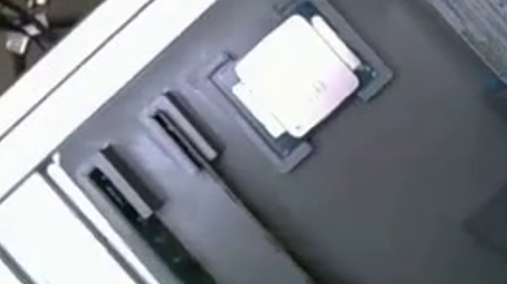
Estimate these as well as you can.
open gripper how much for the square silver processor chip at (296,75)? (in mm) 50 millimetres
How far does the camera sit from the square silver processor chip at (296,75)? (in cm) 32.2 centimetres
